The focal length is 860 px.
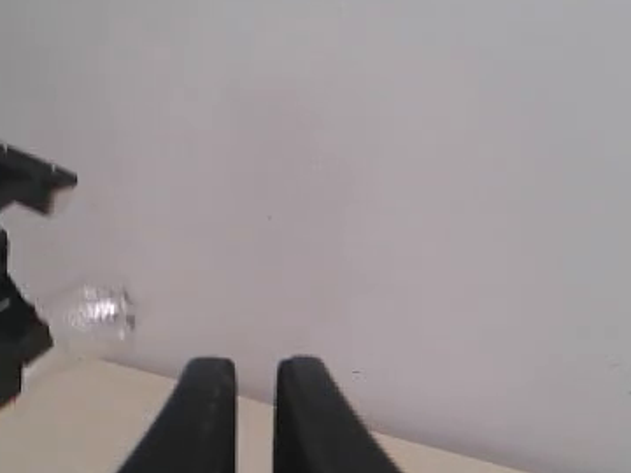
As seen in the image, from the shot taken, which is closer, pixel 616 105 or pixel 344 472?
pixel 344 472

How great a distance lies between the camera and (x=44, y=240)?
2.563 ft

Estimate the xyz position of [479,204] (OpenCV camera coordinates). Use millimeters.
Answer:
(126, -26, 682)

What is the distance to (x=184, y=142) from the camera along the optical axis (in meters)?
0.721

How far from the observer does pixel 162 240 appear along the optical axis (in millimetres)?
754

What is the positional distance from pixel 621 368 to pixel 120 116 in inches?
17.76

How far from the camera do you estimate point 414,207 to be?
0.694 meters

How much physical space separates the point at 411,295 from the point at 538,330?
0.332ft

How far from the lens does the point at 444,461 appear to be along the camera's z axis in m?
0.716

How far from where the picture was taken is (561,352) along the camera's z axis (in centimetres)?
70.4

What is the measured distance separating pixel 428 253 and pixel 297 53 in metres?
0.191

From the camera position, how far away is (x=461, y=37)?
64.5cm

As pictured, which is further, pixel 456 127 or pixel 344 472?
pixel 456 127

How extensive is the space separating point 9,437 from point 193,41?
0.340m

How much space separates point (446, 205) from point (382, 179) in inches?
2.09

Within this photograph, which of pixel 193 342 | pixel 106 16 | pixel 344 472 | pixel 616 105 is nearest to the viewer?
pixel 344 472

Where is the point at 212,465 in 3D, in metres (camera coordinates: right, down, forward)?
(-0.010, 0.023, 0.088)

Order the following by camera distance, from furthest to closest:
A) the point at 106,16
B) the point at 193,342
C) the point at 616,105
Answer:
1. the point at 193,342
2. the point at 106,16
3. the point at 616,105

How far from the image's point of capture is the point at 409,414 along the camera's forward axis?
750 millimetres

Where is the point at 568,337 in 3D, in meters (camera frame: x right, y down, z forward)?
(0.196, 0.077, 0.698)

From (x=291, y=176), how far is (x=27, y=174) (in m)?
0.278

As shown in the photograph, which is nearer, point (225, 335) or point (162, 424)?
point (162, 424)

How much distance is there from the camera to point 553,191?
0.666m
